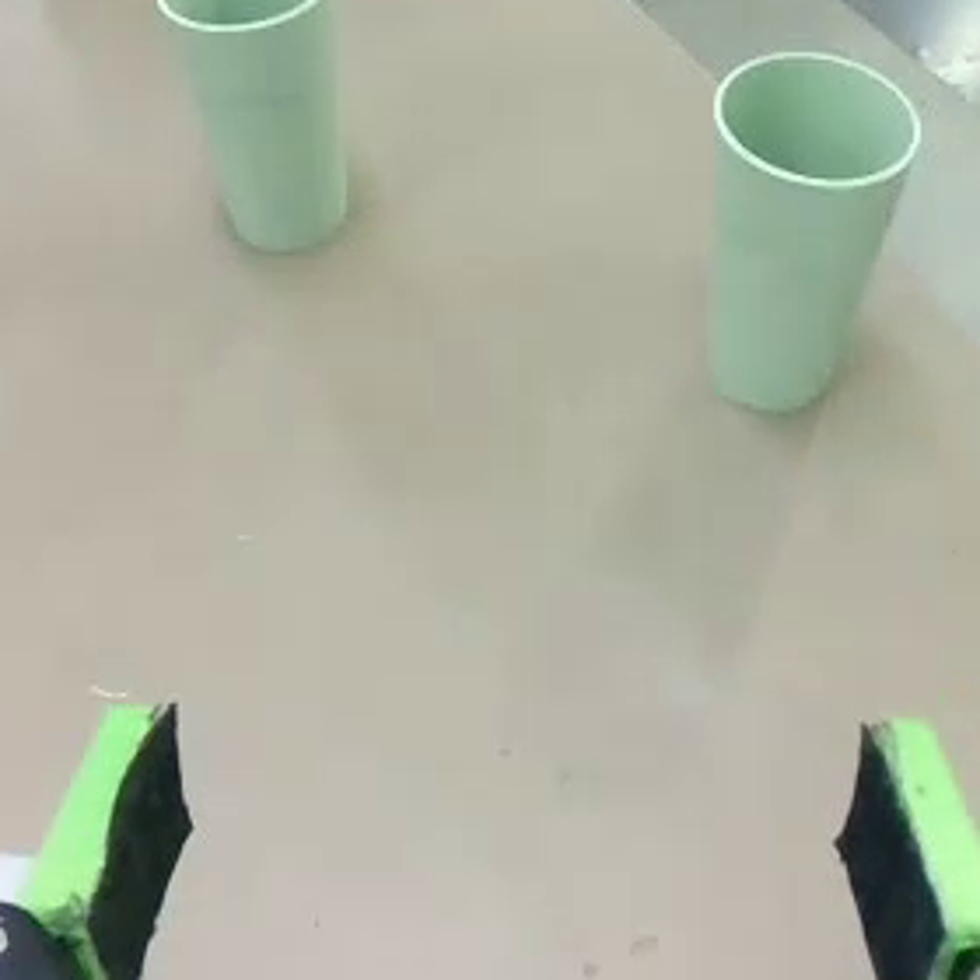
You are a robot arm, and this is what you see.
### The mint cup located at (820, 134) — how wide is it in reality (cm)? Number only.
7.1

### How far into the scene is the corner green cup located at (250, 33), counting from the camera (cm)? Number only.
56.9

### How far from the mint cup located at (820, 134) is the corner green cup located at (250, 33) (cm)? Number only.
26.7

